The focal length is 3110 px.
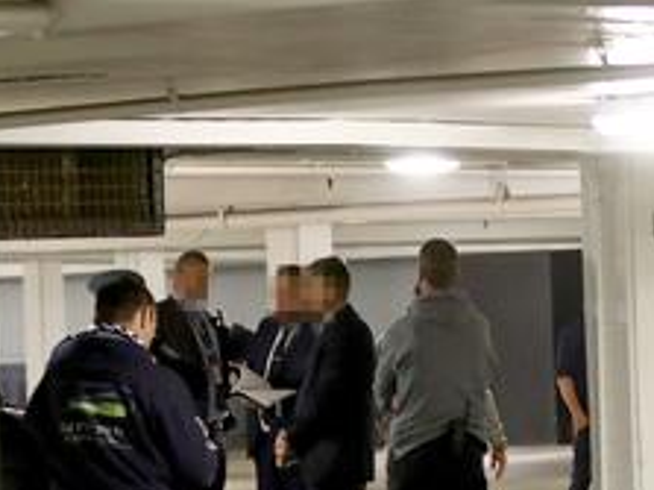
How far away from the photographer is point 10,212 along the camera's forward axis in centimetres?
1227

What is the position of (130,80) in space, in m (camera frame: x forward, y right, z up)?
(10.78, -0.68, 0.57)

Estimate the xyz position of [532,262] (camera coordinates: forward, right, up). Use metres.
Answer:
(38.34, 2.51, -0.22)

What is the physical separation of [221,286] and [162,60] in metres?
30.7

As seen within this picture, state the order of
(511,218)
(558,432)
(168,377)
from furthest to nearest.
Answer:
(558,432)
(511,218)
(168,377)

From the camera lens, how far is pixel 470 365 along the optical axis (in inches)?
552

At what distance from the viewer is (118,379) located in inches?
397

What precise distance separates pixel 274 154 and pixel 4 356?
2809 centimetres

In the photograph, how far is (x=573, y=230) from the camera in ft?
94.8

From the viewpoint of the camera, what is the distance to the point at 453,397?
13883mm

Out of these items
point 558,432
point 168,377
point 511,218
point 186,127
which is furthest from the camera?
point 558,432

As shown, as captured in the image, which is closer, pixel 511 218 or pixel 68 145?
pixel 68 145

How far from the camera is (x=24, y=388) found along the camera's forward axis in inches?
1522

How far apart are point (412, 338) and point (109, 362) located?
162 inches

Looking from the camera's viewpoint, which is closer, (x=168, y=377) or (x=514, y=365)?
(x=168, y=377)

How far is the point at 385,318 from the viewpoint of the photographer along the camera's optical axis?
3926 cm

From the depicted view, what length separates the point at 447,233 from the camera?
28217 mm

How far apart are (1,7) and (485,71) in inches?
138

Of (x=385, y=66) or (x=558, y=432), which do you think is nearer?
(x=385, y=66)

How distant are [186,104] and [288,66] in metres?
0.67

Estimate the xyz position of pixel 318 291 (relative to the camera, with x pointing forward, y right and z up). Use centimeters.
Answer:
(1483, -4, -22)

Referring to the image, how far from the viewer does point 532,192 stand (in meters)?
23.2

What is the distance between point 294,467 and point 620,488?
7.70ft
